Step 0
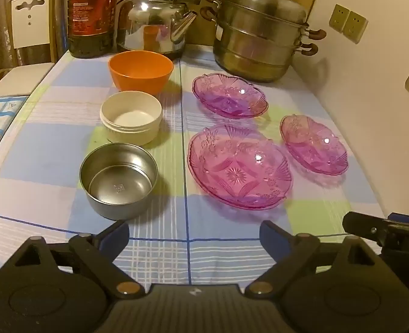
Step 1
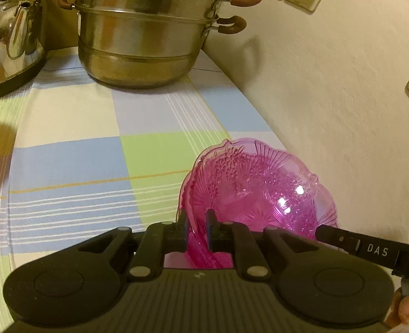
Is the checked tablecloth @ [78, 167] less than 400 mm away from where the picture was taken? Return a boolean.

True

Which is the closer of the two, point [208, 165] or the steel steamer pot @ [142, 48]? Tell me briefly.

Point [208, 165], I think.

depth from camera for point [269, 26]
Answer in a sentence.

Point [269, 26] sits about 352 mm away.

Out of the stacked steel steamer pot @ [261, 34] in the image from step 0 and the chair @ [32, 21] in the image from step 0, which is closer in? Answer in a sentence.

The stacked steel steamer pot is the nearer one.

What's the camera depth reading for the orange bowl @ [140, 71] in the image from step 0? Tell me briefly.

Approximately 525 mm.

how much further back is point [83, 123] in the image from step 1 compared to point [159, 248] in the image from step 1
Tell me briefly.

179 mm more distance.

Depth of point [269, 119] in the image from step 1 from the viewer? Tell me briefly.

About 415 mm.

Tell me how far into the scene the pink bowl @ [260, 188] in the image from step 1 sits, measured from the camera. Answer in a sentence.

I'd estimate 240 mm.

